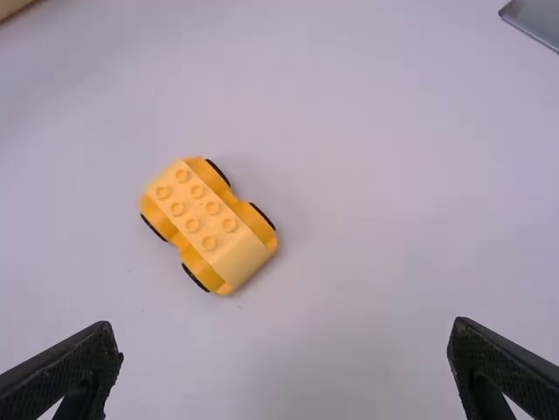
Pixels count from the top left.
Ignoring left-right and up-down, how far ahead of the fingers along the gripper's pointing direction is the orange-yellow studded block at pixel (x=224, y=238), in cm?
10.7 cm along the approach axis.
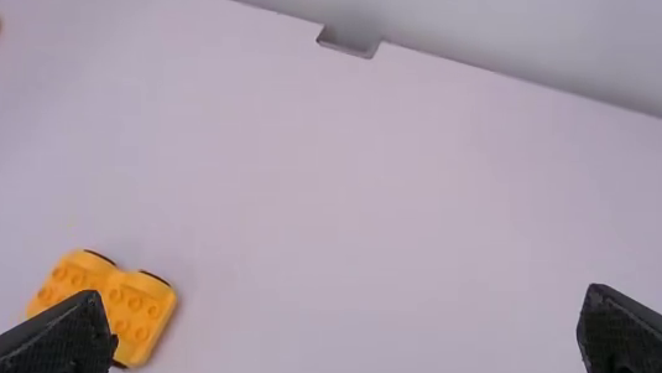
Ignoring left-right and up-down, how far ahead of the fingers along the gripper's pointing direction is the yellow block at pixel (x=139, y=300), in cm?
18.0 cm along the approach axis.
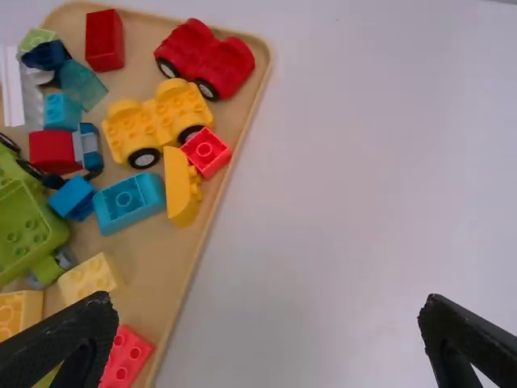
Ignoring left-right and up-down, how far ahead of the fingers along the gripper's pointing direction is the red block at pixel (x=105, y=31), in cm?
29.9 cm along the approach axis.
